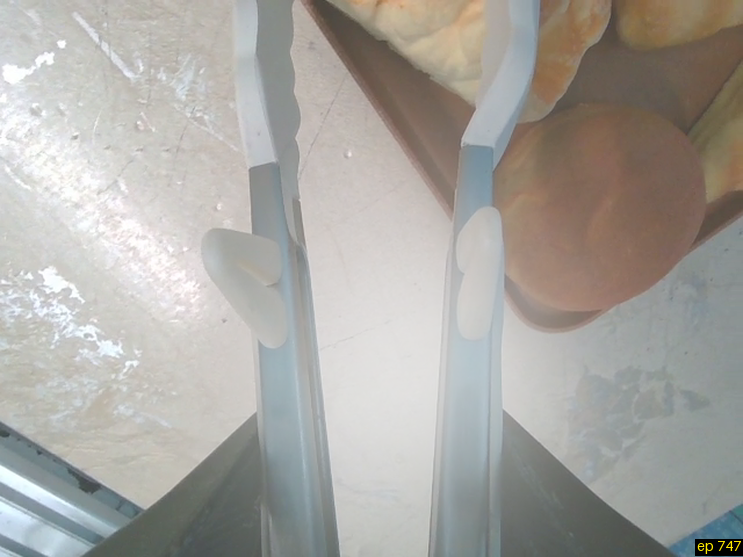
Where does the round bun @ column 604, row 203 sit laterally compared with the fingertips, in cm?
8.6 right
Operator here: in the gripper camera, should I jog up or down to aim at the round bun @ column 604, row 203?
up
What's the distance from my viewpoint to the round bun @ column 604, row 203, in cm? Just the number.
17.3
